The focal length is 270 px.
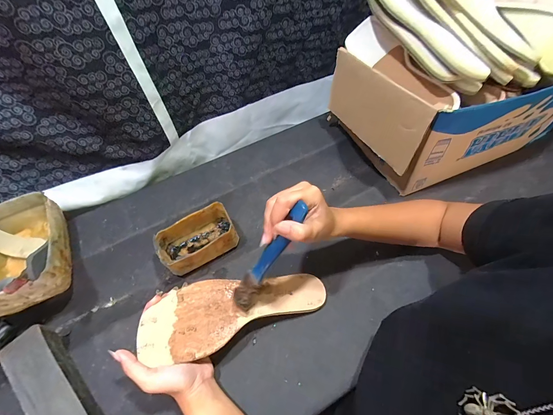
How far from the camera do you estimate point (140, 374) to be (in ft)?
0.936

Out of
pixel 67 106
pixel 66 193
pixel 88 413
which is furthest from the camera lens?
pixel 66 193

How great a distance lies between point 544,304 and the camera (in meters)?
0.189

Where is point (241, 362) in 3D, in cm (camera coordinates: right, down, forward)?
(-4.7, 20.5, 35.4)

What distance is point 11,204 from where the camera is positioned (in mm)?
447

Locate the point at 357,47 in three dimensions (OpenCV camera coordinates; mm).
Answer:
(141, -281, 470)

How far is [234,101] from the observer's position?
72.2cm

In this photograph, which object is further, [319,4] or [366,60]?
[319,4]

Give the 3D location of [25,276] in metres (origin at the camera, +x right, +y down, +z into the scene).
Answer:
(-0.318, 0.087, 0.339)

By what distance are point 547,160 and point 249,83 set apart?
655mm

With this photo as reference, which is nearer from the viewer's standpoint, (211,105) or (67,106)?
(67,106)

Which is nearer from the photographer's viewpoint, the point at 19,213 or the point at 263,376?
the point at 263,376

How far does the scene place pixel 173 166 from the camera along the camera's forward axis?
72.4 cm

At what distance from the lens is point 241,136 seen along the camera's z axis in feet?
2.657

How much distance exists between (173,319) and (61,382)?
0.514 ft

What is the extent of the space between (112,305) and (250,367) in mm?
261

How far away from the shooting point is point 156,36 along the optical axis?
530 millimetres

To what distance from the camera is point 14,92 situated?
48.7 cm

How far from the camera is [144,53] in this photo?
1.726 ft

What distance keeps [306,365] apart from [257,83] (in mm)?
656

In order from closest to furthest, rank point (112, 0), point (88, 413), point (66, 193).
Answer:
point (88, 413)
point (112, 0)
point (66, 193)

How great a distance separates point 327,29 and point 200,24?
32.6 cm

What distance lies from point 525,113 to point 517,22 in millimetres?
165
